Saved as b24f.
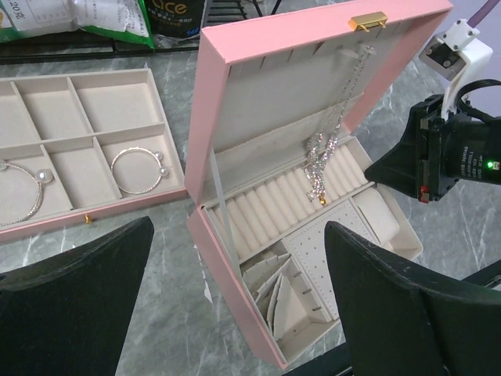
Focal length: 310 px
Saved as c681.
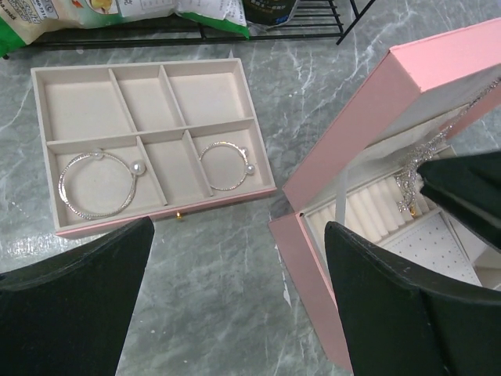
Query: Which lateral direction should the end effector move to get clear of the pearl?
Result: right
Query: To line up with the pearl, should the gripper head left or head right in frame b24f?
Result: left
